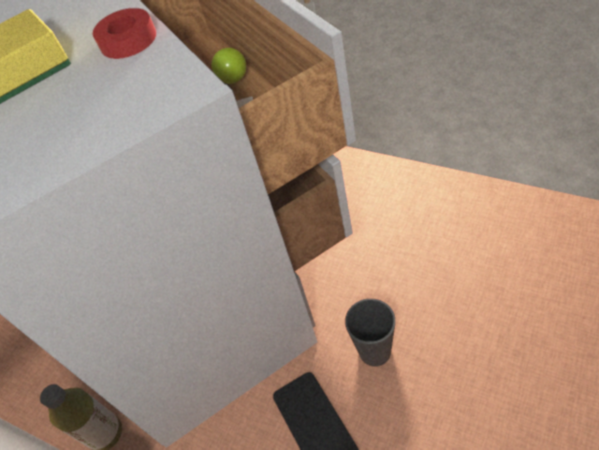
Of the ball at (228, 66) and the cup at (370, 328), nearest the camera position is the ball.
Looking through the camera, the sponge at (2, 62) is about 543 mm away.
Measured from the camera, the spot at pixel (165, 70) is 549 mm away.
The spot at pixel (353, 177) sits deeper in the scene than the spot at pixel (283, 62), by 429 mm.
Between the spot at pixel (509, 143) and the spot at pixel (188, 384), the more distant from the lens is the spot at pixel (509, 143).
